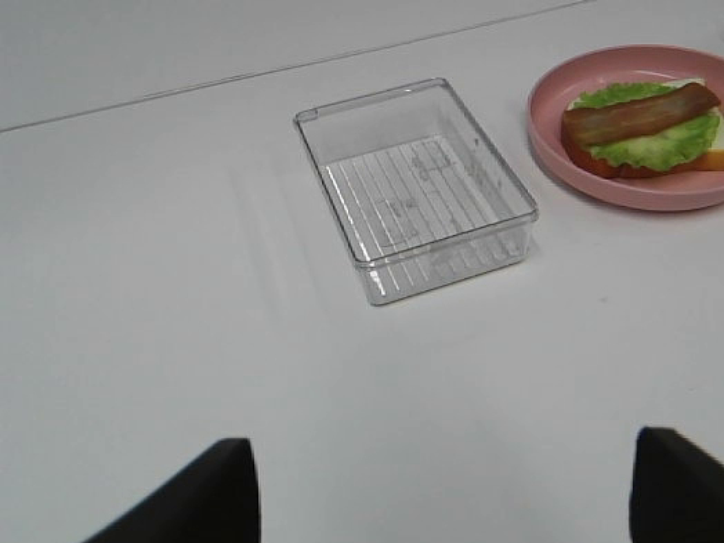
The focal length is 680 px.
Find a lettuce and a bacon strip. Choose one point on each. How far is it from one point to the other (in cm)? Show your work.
Lettuce: at (680, 144), depth ≈ 54.0 cm
Bacon strip: at (612, 123), depth ≈ 55.2 cm
Offset across the image ≈ 5.4 cm
Depth offset = 55.2 - 54.0 = 1.2 cm
Total distance = √(offset across the image² + depth offset²) = √(5.4² + 1.2²) = 5.5 cm
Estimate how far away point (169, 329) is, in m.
0.469
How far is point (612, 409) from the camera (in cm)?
41.3
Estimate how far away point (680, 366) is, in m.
0.432
